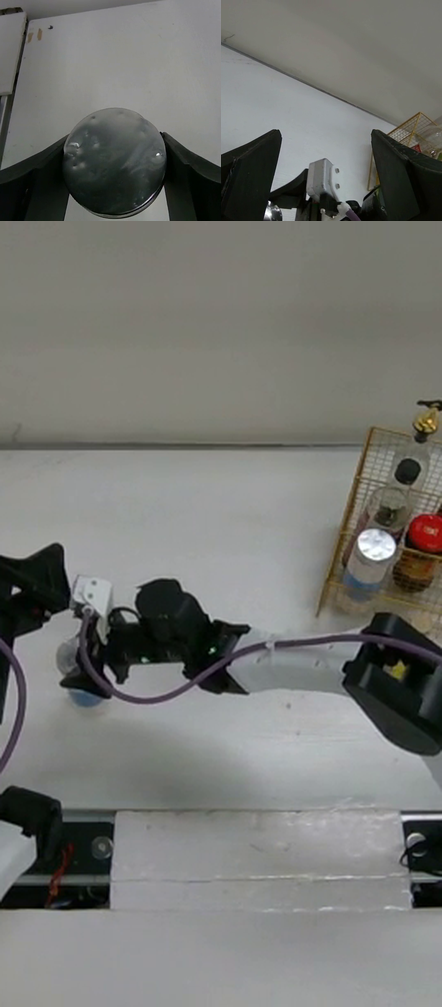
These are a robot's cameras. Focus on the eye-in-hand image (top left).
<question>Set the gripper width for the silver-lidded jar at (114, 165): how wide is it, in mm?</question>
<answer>Probably around 53 mm.</answer>
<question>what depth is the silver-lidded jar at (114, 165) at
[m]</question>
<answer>0.103 m or so.</answer>
